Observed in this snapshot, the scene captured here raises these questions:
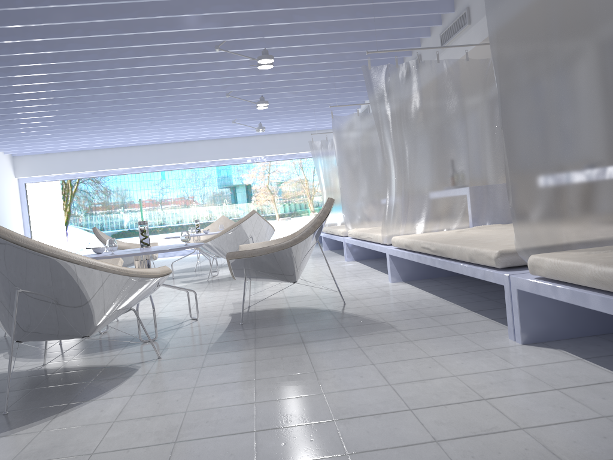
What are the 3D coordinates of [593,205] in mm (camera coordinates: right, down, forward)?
(1295, -109, 2395)

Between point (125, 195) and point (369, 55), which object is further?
point (125, 195)

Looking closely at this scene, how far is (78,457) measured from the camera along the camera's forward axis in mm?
1602

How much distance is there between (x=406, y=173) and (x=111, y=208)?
10.2 meters

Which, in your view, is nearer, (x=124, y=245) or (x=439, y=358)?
(x=439, y=358)

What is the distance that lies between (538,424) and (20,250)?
1952 millimetres

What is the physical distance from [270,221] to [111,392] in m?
11.3

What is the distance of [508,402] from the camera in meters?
1.70

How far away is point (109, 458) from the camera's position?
1.58 meters

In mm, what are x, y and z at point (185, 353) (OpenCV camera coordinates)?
(-628, 643, 2763)

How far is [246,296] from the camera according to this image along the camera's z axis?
460 centimetres

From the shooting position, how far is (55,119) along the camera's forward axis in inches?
321

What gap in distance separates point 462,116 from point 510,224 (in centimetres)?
103

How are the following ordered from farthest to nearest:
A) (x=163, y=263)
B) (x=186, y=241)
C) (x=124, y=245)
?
(x=163, y=263) > (x=124, y=245) > (x=186, y=241)

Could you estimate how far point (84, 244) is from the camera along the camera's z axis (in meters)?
13.0

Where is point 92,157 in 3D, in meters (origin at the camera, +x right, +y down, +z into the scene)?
(-4.54, -1.54, 11.27)

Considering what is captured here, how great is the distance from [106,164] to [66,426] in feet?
33.6

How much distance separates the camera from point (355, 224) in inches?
265

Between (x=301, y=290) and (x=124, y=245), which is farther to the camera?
(x=124, y=245)

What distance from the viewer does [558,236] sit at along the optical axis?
235 cm

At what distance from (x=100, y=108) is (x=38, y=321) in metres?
6.27

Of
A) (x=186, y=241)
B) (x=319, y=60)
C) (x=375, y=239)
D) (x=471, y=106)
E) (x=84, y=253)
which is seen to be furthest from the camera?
(x=84, y=253)

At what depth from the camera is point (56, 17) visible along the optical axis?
4.44m
